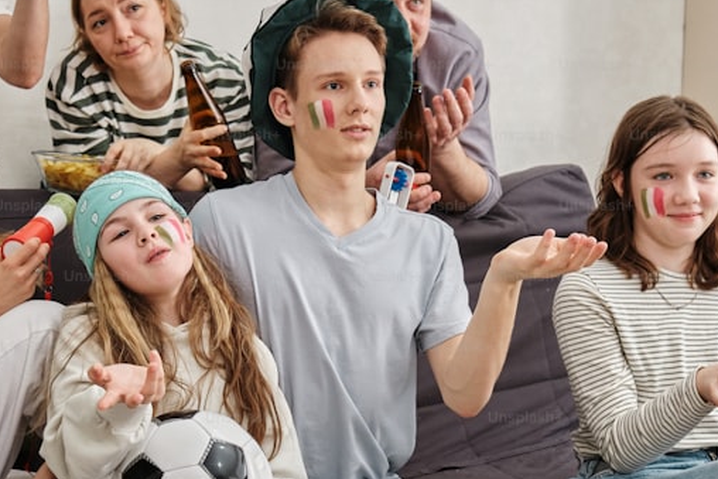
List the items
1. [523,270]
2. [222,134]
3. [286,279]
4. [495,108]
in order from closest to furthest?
1. [523,270]
2. [286,279]
3. [222,134]
4. [495,108]

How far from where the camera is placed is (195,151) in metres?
2.39

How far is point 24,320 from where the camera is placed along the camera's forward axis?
195 centimetres

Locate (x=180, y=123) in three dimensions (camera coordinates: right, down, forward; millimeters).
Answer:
(-366, -237, 2686)

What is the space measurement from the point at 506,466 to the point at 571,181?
769mm

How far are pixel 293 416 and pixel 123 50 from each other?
36.3 inches

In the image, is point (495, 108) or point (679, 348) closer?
point (679, 348)

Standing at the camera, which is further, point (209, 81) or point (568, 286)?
point (209, 81)

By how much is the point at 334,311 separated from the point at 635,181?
0.56m

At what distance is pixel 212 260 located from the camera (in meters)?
2.04

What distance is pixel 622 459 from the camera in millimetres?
2062

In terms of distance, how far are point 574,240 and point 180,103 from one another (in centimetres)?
120

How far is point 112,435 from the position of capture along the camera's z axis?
171cm

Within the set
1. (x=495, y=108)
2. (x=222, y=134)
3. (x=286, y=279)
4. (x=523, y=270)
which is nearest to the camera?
(x=523, y=270)

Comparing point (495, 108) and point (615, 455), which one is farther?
point (495, 108)

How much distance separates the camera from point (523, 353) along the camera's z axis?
2.72 m

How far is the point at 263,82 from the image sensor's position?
7.29 ft

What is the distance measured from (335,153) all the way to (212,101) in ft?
2.15

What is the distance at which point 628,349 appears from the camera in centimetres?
216

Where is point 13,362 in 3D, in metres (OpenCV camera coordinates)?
(-0.51, 0.18, 1.93)

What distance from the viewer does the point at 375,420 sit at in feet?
6.87

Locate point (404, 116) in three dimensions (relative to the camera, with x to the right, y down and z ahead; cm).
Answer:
(9, -25, 267)

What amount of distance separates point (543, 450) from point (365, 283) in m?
0.69
